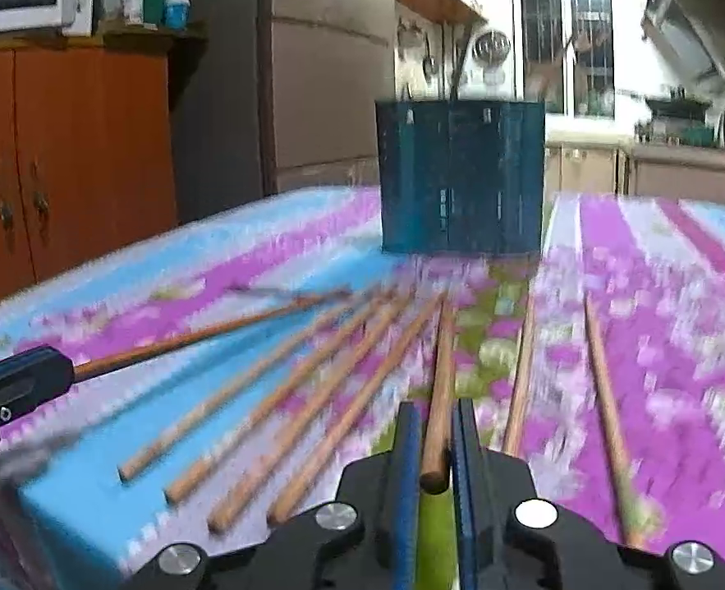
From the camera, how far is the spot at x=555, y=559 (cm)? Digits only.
6.2
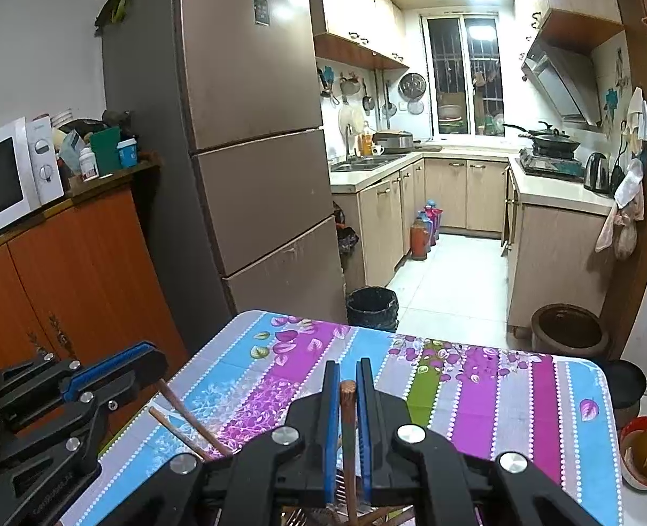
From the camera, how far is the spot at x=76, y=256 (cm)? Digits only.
70.1
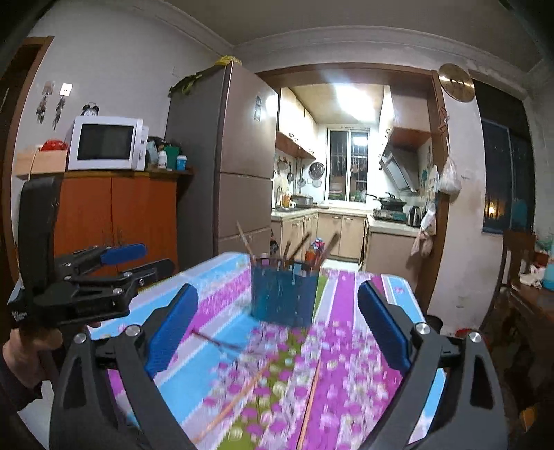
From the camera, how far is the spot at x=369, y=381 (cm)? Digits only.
26.6
